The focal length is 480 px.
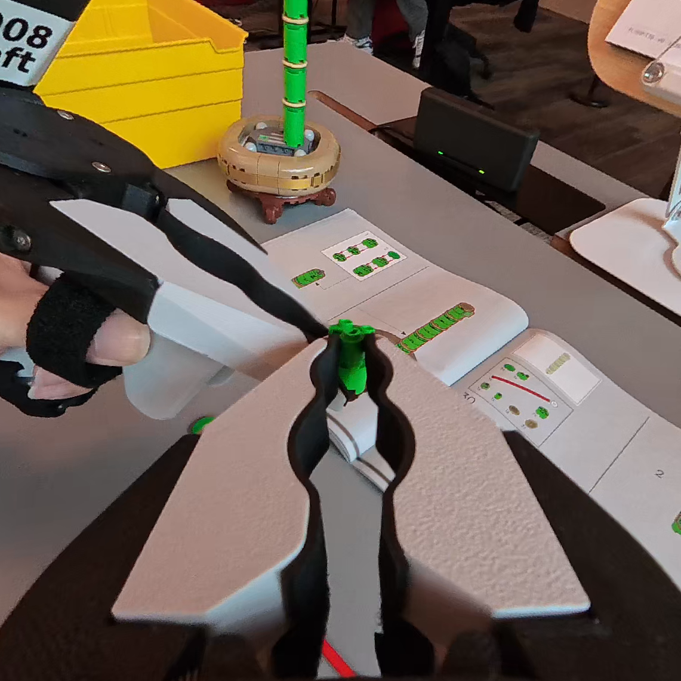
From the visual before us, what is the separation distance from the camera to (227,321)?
5.71 inches

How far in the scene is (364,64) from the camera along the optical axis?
0.74 m

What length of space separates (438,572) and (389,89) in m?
0.71

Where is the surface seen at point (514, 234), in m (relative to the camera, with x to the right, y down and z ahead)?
(0.159, -0.092, 0.437)

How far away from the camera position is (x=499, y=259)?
40.5 centimetres

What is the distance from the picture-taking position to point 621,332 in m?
0.35

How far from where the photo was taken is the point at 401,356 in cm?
12.1

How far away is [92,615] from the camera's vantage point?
62mm

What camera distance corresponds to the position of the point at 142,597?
64mm

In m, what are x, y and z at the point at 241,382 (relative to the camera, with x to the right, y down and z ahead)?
(-0.059, 0.028, 0.295)

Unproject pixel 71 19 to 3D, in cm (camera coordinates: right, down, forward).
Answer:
(-9.0, -10.7, 17.9)

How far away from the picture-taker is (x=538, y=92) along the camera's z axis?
115.82 inches

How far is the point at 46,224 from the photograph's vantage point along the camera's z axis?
0.444 ft

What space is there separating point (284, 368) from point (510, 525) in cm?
6.4
